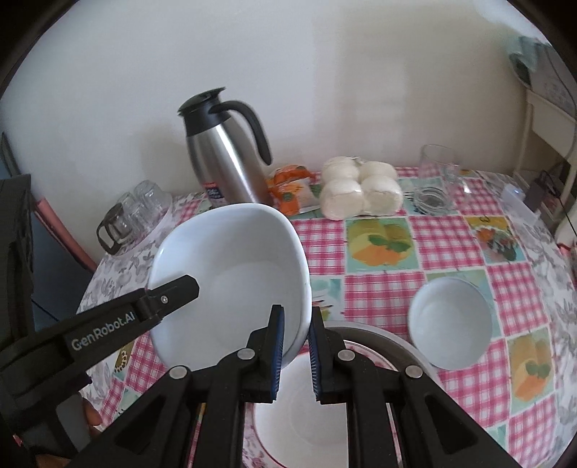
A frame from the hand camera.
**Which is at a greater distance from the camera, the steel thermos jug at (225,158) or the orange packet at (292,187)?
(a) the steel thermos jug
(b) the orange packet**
b

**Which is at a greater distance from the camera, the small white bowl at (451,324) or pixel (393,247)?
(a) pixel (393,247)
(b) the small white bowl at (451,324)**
a

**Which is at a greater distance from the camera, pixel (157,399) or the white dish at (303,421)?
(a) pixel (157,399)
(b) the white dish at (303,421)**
b

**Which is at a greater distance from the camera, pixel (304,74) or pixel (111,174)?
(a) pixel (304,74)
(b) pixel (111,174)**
b

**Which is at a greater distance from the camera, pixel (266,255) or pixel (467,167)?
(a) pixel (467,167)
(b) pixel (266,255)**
a

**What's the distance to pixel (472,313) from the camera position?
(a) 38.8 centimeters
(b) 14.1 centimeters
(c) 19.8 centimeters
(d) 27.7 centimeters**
c

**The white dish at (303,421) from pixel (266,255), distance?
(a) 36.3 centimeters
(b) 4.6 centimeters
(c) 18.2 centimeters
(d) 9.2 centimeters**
c

